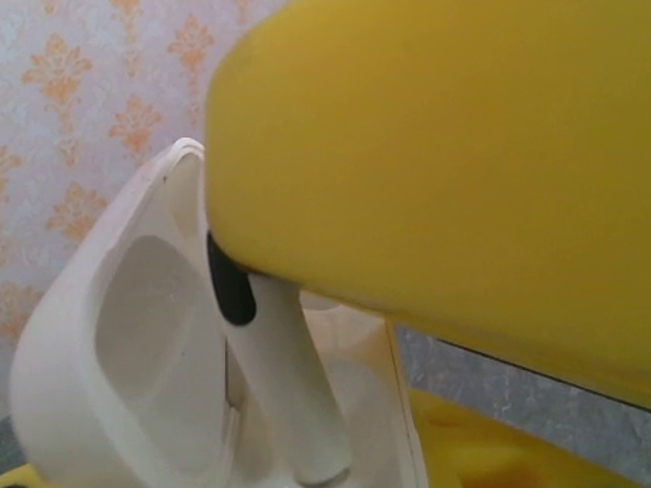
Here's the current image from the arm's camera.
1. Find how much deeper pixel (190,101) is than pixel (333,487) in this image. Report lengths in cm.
51.5 centimetres.
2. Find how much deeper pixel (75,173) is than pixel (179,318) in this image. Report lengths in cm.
42.9 centimetres.
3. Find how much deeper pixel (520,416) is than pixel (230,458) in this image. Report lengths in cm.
50.1 centimetres.
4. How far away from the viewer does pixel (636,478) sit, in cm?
51.3 centimetres.
